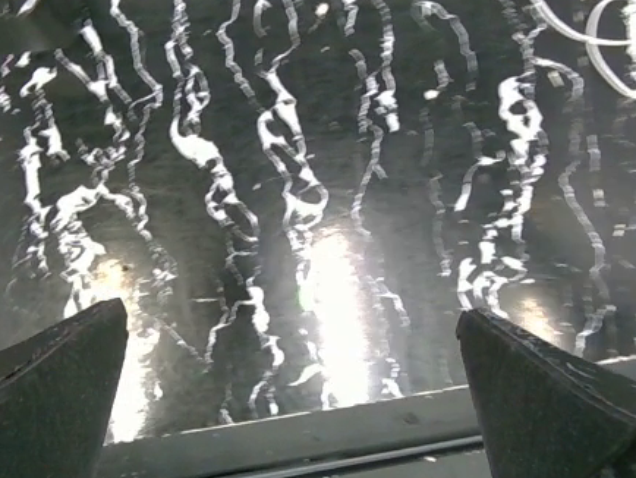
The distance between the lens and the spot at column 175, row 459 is 14 inches.
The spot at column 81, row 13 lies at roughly 14 inches from the camera.
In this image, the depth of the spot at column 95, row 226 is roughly 14 inches.
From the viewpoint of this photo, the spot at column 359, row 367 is 15 inches away.
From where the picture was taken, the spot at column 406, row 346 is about 15 inches away.
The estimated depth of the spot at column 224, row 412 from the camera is 14 inches.
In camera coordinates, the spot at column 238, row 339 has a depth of 14 inches.
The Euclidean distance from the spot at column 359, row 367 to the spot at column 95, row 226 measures 7 inches.
